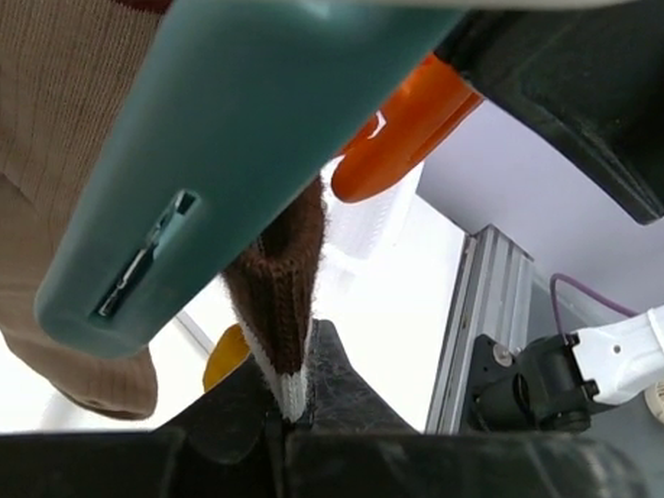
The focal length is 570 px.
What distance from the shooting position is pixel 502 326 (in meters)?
0.718

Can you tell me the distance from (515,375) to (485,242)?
0.888ft

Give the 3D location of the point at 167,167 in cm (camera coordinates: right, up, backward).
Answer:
(-1.7, 0.9, -6.0)

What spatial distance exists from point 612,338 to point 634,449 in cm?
34.2

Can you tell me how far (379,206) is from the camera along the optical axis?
574 millimetres

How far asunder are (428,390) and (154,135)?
57.4 cm

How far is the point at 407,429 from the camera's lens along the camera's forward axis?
0.074 m

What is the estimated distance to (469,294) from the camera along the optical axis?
722 millimetres

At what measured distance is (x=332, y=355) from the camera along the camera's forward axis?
0.109 m

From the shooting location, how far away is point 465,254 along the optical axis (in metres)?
0.776

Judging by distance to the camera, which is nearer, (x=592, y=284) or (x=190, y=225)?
(x=190, y=225)

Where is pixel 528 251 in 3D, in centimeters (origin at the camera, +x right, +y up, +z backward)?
(28.7, -0.3, -82.7)

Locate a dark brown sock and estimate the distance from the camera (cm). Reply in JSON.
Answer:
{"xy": [279, 271], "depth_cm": 7.1}

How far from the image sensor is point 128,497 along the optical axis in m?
0.031

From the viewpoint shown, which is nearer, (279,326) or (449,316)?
(279,326)

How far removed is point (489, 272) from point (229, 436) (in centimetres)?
72.8

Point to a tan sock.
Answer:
[19,197]

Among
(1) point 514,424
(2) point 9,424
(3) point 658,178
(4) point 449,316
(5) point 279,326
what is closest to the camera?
(5) point 279,326

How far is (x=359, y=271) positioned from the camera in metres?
0.482

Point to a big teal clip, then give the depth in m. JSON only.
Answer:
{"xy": [222, 141], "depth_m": 0.057}
